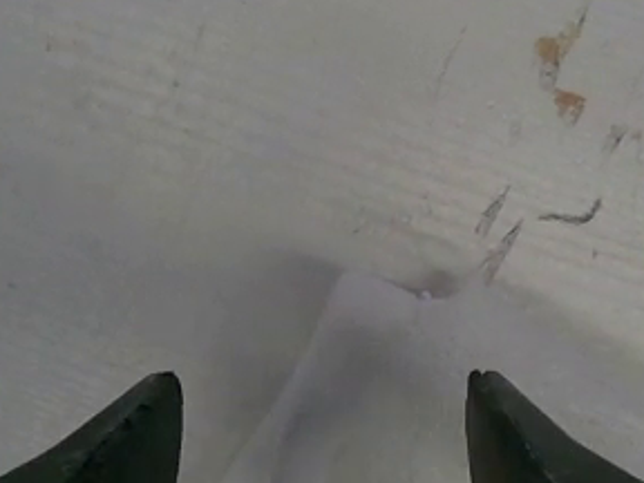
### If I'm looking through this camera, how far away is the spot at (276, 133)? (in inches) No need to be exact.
8 inches.

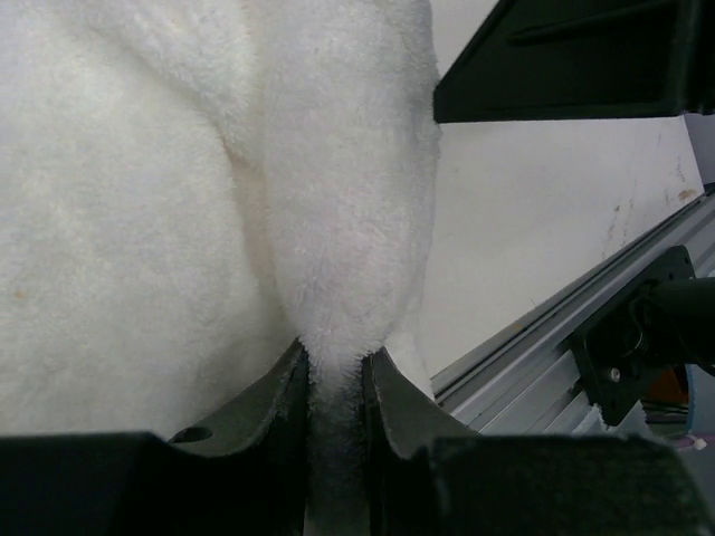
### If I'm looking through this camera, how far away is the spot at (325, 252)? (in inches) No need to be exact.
5 inches.

